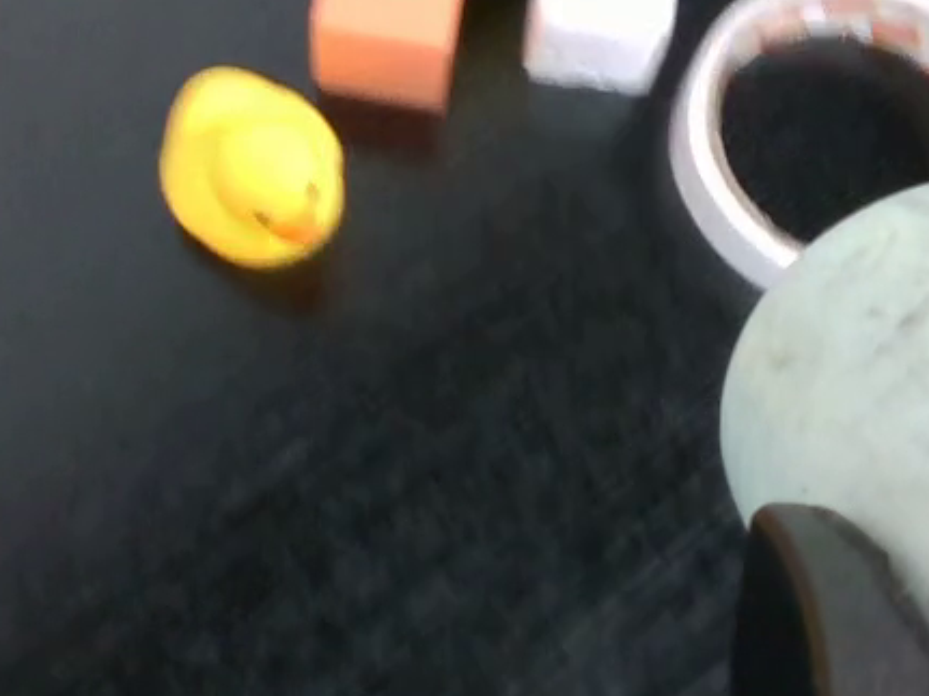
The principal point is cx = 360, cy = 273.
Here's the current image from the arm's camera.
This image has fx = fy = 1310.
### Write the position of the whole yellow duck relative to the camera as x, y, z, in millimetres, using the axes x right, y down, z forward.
-27, -26, 321

